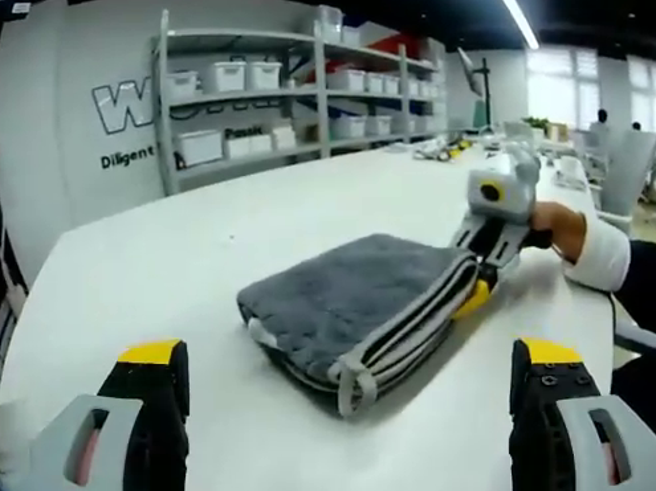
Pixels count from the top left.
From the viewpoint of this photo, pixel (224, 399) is 0.20 m away.
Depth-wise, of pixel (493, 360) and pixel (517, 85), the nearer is pixel (493, 360).
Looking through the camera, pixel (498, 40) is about 3.75 m away.
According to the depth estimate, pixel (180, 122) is 2.21 m from the camera.
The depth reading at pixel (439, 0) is 2.81 m.
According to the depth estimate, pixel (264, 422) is 0.18 m from the camera.
